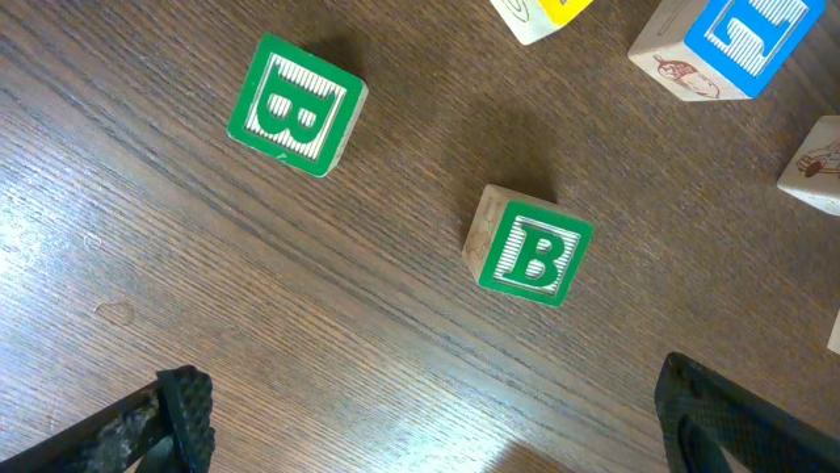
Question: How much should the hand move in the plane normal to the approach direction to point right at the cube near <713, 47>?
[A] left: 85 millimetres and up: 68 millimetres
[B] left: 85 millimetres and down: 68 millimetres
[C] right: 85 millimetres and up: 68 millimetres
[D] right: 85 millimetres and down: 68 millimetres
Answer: C

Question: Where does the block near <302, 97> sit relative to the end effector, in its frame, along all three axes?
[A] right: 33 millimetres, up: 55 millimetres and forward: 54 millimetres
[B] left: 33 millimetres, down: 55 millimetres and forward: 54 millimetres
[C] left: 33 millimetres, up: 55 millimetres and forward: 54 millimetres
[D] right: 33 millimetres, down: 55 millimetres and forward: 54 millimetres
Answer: C

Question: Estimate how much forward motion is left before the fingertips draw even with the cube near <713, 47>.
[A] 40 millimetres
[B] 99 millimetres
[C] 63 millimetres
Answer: C

